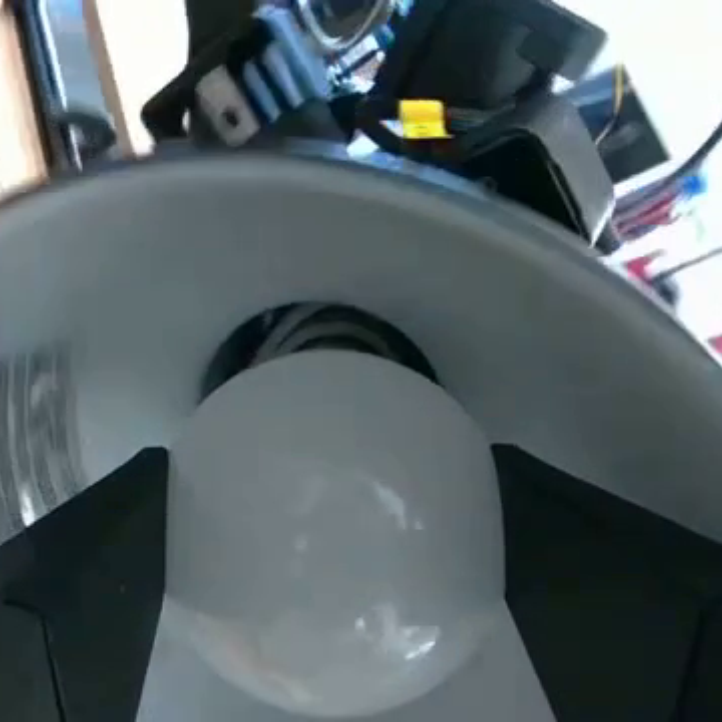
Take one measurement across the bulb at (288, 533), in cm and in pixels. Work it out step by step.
Actual size ~ 4.8 cm
Opposite edges: (169, 533), (500, 533)
Apparent size = 500 - 169 = 331 px
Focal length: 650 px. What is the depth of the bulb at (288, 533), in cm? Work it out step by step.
Depth = focal length * actual size / apparent size = 650 * 4.8 / 331 = 9.4 cm
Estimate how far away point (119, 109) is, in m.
0.617
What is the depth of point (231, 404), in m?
0.097
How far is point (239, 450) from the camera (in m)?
0.094
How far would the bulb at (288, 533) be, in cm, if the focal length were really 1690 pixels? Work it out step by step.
Depth = focal length * actual size / apparent size = 1690 * 4.8 / 331 = 24.5 cm
